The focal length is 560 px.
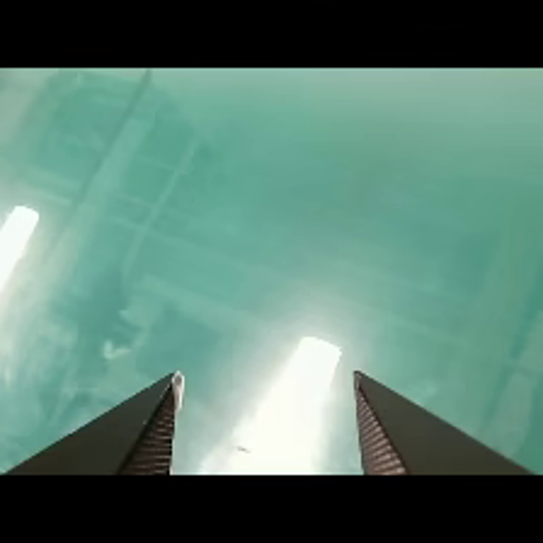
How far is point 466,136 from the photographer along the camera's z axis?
0.304 metres

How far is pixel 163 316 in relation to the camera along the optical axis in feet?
1.128

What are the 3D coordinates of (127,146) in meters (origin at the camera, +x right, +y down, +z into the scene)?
(-0.078, -0.112, 0.401)

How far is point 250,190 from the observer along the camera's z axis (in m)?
0.348

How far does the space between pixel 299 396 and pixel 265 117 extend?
0.183 meters

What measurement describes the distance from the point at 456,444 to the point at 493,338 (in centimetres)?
17.1

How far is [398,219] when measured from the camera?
0.304 m

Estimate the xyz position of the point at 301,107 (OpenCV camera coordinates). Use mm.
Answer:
(42, -123, 352)

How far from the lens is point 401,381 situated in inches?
10.91

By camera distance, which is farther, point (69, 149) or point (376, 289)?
point (69, 149)

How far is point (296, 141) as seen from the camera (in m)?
0.346

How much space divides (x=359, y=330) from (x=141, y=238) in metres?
0.160

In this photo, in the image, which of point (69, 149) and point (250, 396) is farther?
point (69, 149)

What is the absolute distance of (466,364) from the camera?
26.7 centimetres

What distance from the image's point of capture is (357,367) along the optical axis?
0.944ft

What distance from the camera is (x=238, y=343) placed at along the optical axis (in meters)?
0.319

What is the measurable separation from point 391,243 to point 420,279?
27 mm

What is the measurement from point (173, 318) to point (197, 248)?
1.86 inches

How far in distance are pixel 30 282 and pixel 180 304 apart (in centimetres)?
12.6

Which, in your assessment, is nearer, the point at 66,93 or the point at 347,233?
the point at 347,233

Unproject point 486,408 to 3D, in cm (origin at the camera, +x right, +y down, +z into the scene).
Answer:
(11.6, 5.0, 25.9)
